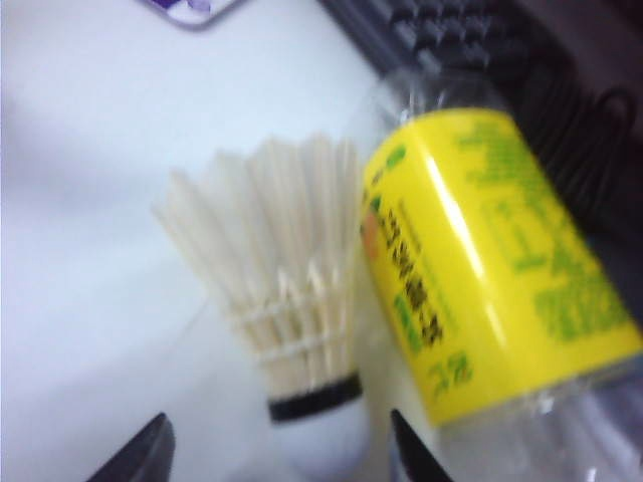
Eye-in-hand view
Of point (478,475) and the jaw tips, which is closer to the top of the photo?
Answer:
The jaw tips.
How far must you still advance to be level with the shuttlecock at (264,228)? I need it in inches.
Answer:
1.3
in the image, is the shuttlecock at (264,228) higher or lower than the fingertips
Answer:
Higher.
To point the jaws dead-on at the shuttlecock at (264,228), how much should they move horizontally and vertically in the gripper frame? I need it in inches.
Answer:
left by 0.3 and up by 1.0
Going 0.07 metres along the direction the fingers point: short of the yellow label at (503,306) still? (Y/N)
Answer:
N.
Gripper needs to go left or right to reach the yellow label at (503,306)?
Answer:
right
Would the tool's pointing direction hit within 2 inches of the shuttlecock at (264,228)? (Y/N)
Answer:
Y.
